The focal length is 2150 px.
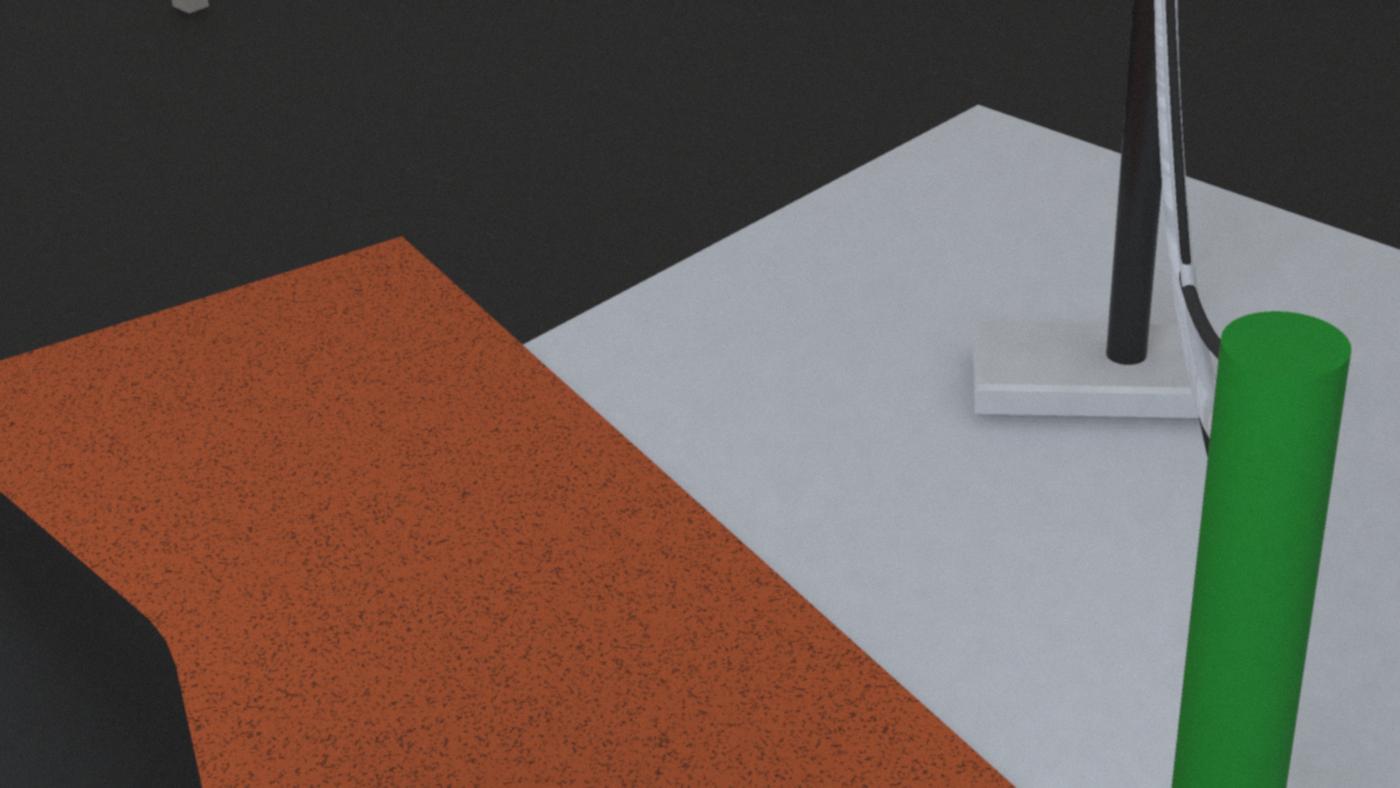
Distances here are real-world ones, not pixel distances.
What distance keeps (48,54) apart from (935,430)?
7.106 feet

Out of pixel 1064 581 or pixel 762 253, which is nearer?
pixel 1064 581

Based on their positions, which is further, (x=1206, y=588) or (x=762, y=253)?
(x=762, y=253)

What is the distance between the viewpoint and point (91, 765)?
356 mm

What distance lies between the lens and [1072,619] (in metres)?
0.76

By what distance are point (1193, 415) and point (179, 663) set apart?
0.40 metres

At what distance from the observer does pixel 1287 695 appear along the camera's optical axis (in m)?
0.55

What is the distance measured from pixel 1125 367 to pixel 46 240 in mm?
1719

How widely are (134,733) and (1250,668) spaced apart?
292mm

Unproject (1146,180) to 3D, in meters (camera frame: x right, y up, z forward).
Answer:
(0.171, 0.082, 0.824)

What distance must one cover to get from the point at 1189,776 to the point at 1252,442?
110mm

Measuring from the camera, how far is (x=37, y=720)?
1.148 ft

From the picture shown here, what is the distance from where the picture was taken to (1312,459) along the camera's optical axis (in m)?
0.51

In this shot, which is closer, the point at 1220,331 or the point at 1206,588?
the point at 1206,588

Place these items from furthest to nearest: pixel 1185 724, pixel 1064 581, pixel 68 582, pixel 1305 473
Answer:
pixel 1064 581
pixel 1185 724
pixel 1305 473
pixel 68 582

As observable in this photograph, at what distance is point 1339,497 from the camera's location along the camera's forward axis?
815 millimetres

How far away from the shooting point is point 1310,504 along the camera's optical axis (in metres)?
0.51

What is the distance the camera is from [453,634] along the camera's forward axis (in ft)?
2.50

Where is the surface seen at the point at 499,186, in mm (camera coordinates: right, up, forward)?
(-224, 232, 2405)

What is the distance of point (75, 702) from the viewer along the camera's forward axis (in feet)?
1.17

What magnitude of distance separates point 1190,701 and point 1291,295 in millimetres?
425

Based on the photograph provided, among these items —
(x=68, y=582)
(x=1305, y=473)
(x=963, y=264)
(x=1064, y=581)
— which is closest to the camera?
(x=68, y=582)

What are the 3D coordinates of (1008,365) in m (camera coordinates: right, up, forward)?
(0.125, 0.012, 0.872)
